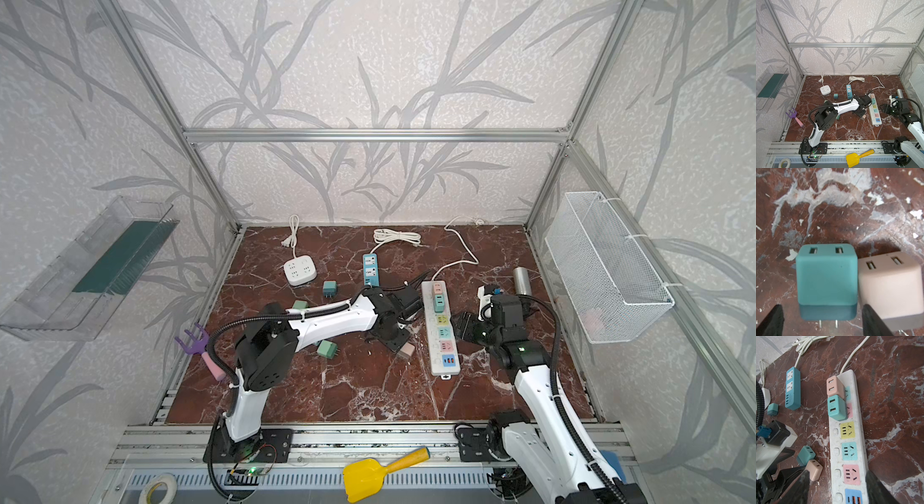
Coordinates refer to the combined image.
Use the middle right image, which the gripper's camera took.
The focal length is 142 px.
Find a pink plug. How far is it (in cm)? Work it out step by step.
Position in the image: (890, 286)
Edge pixels: (859, 294), (923, 289)
Size in pixels = sqrt((923 - 859)^2 + (294 - 289)^2) = 64 px
Actual size: about 4.0 cm
Depth = focal length * actual size / size in pixels = 142 * 4.0 / 64 = 8.9 cm
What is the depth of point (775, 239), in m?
0.114
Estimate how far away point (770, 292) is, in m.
0.128
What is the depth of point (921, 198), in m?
0.101
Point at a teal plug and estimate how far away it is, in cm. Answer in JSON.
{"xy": [826, 281], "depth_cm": 9.2}
